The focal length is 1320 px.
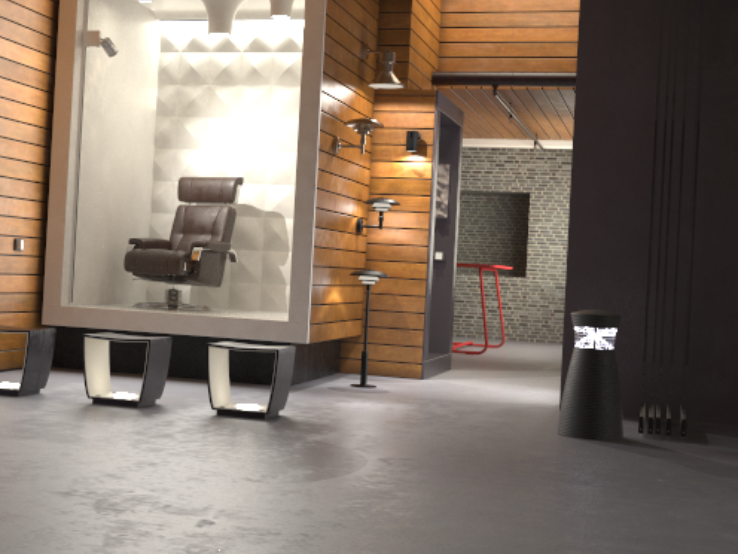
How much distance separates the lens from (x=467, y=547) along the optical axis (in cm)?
419

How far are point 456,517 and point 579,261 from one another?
4.35 metres

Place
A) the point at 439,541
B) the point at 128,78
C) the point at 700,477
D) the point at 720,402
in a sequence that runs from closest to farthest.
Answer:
the point at 439,541 < the point at 700,477 < the point at 720,402 < the point at 128,78

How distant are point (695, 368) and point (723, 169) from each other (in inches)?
50.2

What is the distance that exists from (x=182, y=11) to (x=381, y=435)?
5219mm

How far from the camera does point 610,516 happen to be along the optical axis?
4947 millimetres

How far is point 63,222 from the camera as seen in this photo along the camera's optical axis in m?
9.43

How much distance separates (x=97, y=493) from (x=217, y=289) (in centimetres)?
632

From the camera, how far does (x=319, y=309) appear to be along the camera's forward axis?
9.30 meters

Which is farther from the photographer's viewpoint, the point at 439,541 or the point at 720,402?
the point at 720,402

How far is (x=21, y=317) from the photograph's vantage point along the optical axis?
9216 millimetres

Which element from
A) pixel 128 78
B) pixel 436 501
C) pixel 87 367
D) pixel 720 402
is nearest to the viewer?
pixel 436 501

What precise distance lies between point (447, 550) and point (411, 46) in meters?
7.17

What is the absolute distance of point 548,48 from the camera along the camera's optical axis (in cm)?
1182

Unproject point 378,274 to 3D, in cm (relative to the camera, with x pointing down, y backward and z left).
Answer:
(-2, -955, -6)

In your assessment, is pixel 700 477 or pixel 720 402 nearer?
pixel 700 477

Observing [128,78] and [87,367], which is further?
[128,78]

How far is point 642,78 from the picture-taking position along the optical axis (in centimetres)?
873

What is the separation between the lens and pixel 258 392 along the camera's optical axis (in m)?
8.72

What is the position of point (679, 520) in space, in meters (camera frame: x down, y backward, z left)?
(0.88, -4.96, -1.11)

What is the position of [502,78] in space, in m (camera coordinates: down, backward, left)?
(-1.72, -11.57, -1.14)

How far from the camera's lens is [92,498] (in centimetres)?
455

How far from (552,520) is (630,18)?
4828 mm
